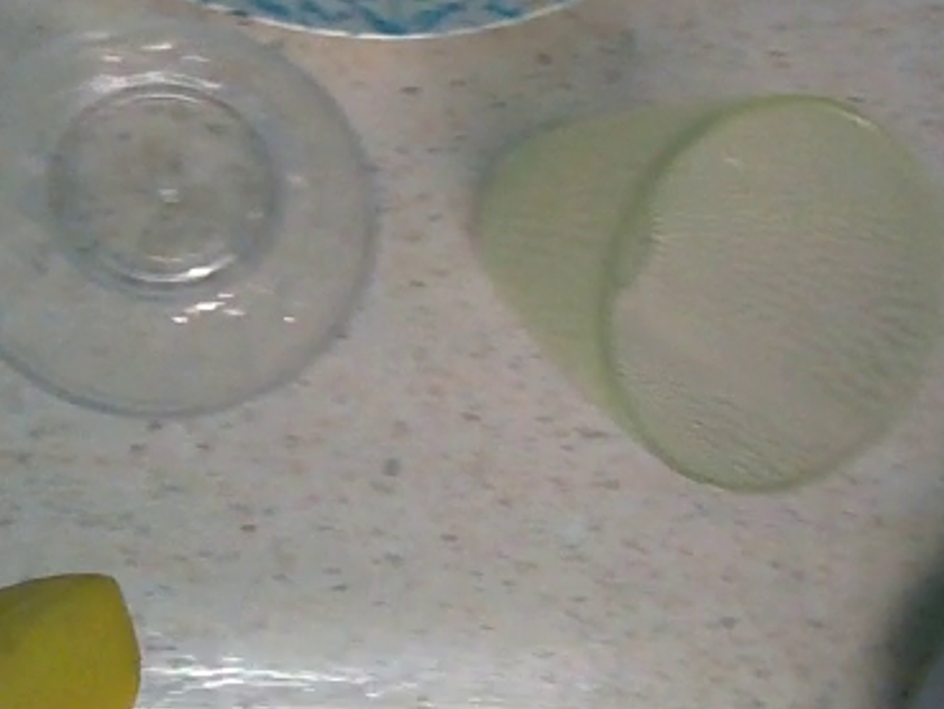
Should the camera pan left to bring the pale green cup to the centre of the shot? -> no
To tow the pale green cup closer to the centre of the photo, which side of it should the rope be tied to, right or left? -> left
